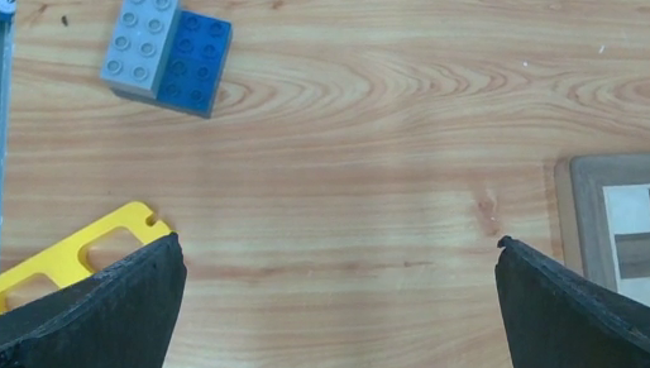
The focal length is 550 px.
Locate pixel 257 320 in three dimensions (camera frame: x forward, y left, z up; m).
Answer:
(0.357, 0.044, -0.089)

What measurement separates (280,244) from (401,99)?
0.13 m

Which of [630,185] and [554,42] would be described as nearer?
[630,185]

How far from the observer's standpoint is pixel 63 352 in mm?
86

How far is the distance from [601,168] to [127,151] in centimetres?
32.1

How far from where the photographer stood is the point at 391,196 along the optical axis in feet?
1.24

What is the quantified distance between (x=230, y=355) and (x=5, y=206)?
173 millimetres

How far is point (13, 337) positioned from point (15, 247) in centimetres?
31.0

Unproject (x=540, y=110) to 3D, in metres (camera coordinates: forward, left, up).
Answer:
(0.396, -0.159, 0.054)

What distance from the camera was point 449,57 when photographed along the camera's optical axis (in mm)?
397

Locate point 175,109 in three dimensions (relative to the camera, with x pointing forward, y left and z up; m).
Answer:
(0.368, 0.099, 0.050)

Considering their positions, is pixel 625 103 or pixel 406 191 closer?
pixel 406 191

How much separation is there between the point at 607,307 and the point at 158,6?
1.045 ft

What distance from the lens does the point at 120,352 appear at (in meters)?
0.11

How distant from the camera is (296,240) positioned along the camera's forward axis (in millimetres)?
367

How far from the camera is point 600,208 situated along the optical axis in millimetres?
362

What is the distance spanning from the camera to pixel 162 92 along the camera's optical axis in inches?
14.02

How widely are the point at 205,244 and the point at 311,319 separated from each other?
8.5cm

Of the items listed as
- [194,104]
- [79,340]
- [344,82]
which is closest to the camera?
[79,340]

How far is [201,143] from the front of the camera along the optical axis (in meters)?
0.37

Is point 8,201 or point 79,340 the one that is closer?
point 79,340

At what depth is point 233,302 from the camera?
1.173ft

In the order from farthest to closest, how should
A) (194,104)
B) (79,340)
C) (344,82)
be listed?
(344,82), (194,104), (79,340)
